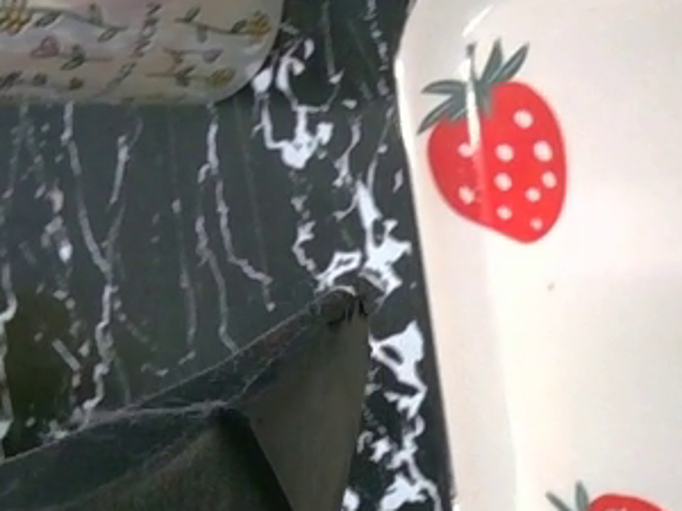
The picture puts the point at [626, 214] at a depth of 288 mm.
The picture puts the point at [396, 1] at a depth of 336 mm.
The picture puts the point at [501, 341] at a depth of 320 mm.
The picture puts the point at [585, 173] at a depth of 295 mm.
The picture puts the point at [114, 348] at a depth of 442 mm.
